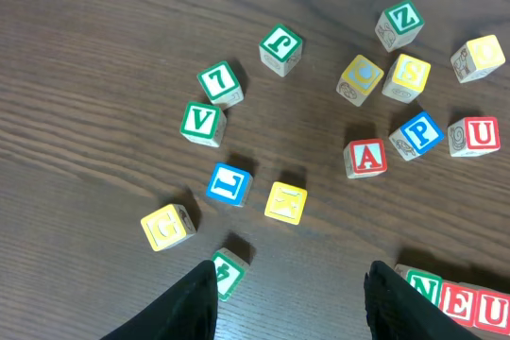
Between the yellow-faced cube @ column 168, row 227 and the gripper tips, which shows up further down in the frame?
The gripper tips.
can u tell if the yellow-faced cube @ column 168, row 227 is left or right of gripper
Left!
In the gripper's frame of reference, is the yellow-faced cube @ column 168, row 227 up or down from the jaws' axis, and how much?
Down 8.2 cm.
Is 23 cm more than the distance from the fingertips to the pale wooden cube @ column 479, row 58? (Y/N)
N.
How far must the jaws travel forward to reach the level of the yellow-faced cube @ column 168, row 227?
Roughly 13.6 cm.
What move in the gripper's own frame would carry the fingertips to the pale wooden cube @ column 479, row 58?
Right 17.6 cm, then up 4.2 cm, then forward 22.9 cm.
